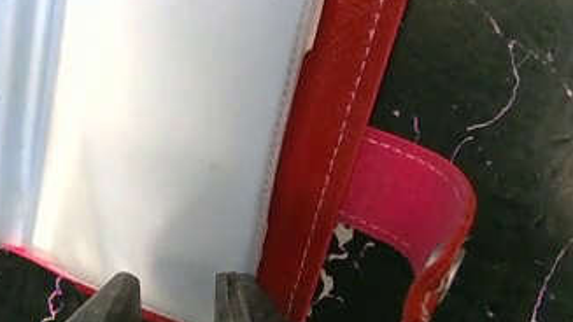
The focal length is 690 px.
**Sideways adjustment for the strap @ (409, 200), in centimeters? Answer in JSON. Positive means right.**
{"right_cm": 4.7}

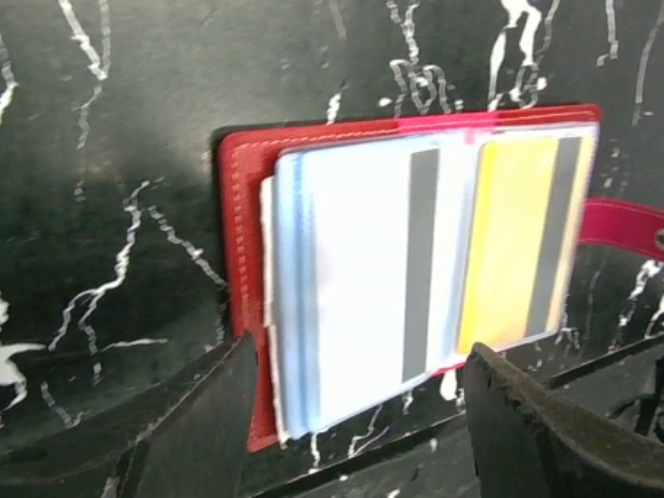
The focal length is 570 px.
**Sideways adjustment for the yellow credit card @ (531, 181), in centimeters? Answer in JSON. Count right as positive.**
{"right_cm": 6.3}

